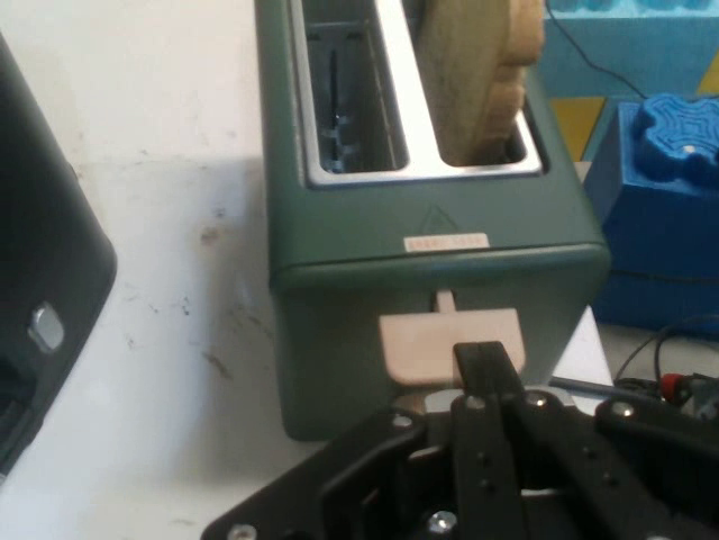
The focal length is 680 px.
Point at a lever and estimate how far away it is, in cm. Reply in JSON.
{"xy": [431, 342], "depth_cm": 23.9}
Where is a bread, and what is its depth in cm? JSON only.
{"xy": [478, 79], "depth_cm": 28.4}
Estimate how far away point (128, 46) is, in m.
0.538
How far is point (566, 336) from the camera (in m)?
0.292
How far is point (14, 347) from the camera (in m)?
0.324
